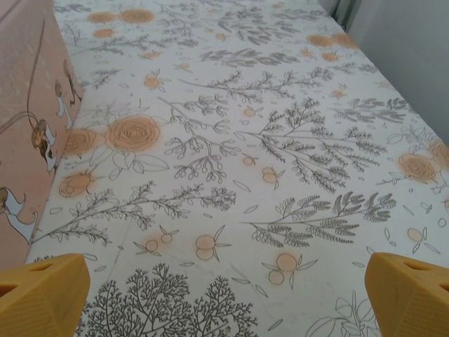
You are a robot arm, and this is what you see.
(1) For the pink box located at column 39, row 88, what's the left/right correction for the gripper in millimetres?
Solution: left 107
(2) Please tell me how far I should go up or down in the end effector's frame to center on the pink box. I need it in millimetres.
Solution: up 44
